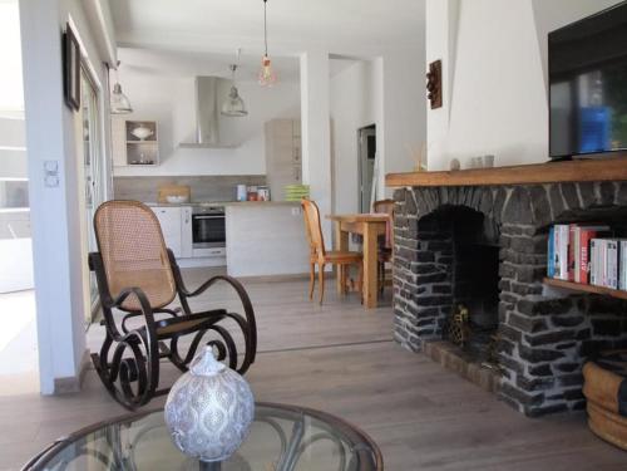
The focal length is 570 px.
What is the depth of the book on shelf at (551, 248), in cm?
261.5
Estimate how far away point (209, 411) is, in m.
1.336
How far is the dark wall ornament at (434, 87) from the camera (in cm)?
390.6
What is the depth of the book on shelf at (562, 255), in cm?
255.1
